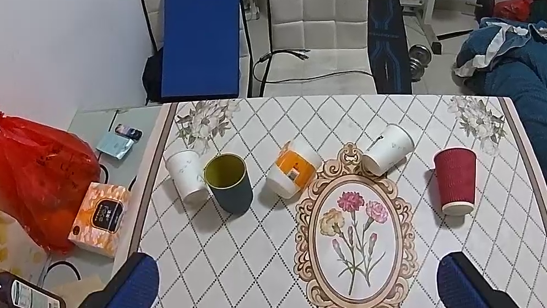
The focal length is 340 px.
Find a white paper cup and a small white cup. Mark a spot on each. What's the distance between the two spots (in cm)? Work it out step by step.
White paper cup: at (388, 149), depth ~ 60.8 cm
Small white cup: at (185, 173), depth ~ 59.4 cm
Difference in the image plane ~ 37.4 cm
Depth difference = 60.8 - 59.4 = 1.4 cm
Distance = sqrt(difference in the image plane**2 + depth difference**2) = sqrt(37.4**2 + 1.4**2) = 37.4 cm
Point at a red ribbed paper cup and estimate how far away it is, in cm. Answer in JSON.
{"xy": [454, 179], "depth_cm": 55.6}
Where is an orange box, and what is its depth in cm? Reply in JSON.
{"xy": [99, 219], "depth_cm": 55.0}
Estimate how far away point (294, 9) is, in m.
1.235
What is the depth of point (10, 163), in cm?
45.3
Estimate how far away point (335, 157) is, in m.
0.671
